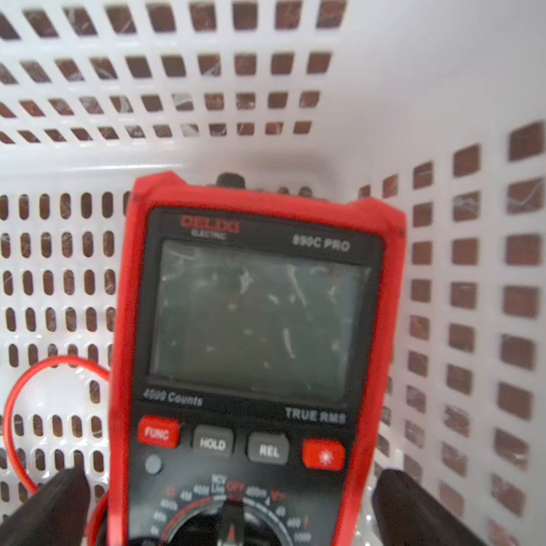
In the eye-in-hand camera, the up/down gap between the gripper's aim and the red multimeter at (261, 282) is 1.9 in up.
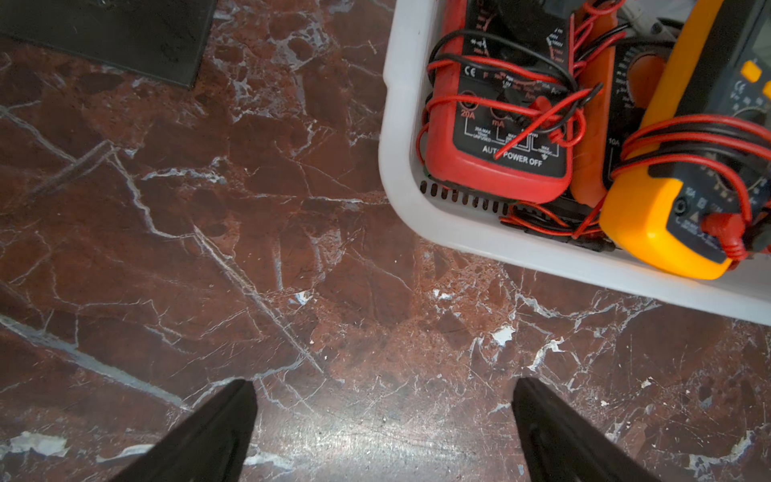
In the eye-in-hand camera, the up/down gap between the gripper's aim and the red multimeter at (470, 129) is 2.8 in up.
